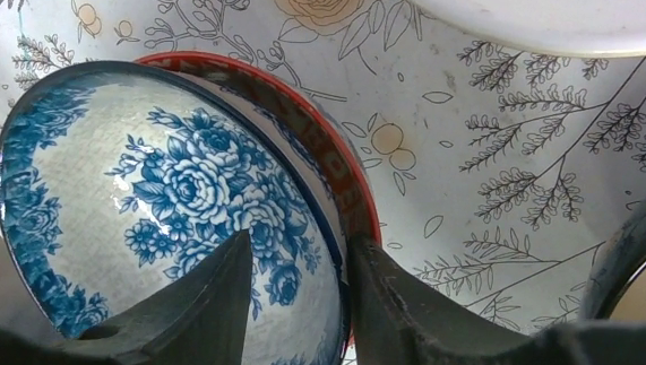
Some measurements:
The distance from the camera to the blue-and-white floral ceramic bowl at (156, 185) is 16.5cm.
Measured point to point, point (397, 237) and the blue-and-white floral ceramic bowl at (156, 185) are 9.6cm apart.
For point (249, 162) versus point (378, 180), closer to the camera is point (249, 162).
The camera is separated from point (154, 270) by 17.5cm.
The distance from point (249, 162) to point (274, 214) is 1.8cm.
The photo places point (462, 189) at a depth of 18.5cm.
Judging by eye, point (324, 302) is 14.6cm from the camera.
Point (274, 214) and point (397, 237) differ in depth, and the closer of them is point (274, 214).
